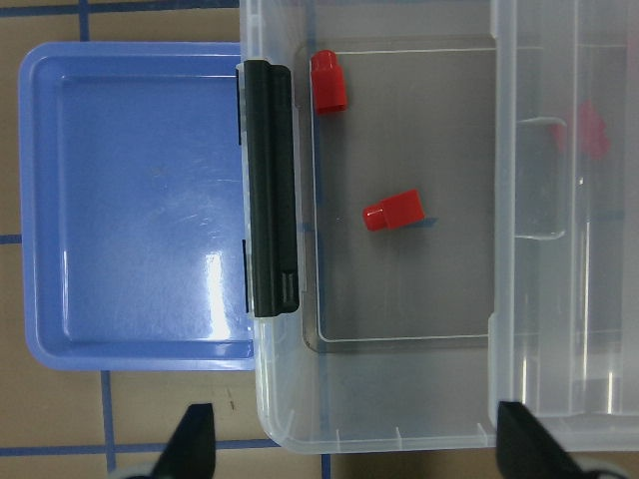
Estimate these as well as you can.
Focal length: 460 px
the spot at pixel (415, 71) depth (from camera) (cm): 49
distance camera to the spot at pixel (30, 211) (cm): 47
the spot at pixel (385, 94) depth estimate (cm): 49
